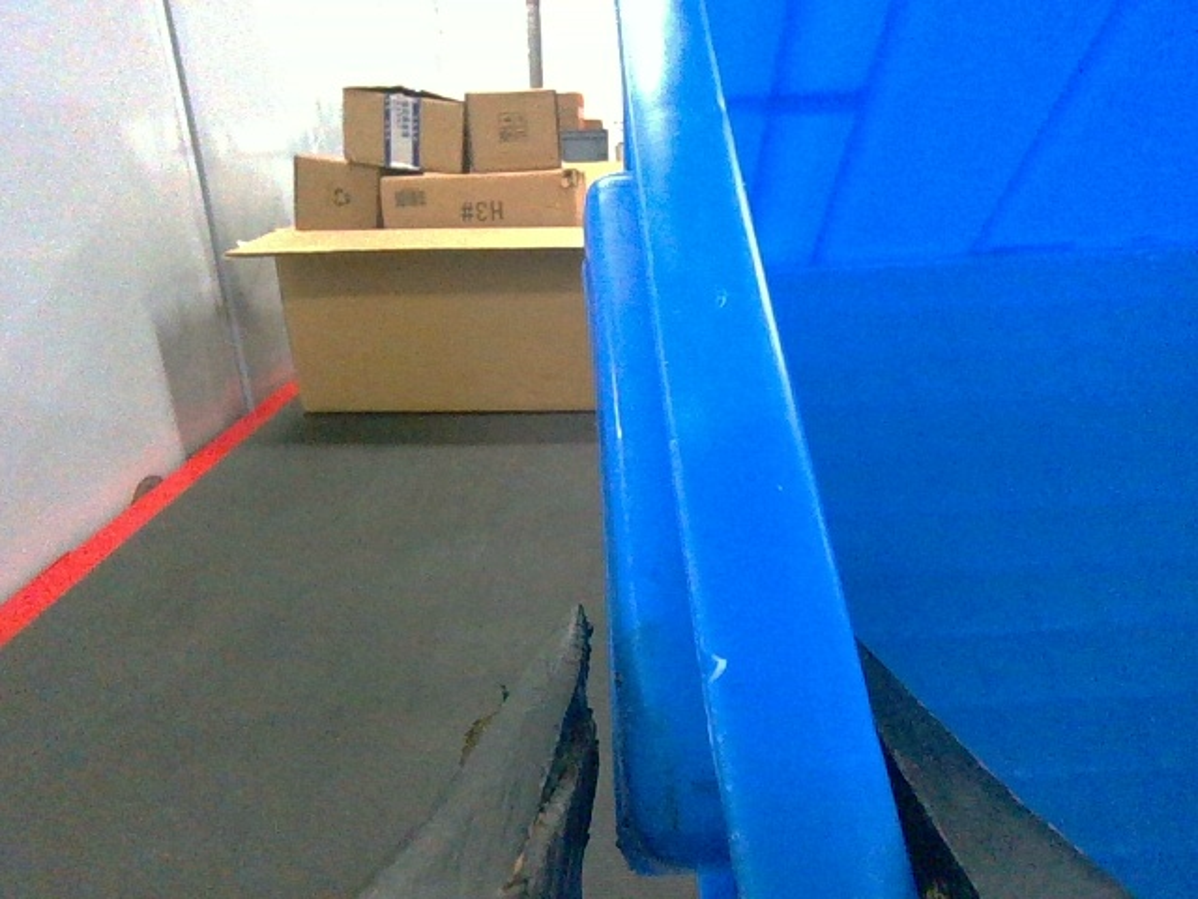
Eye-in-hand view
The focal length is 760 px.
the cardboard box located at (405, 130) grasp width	97 mm
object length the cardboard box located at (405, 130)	152 mm
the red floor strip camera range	670 mm
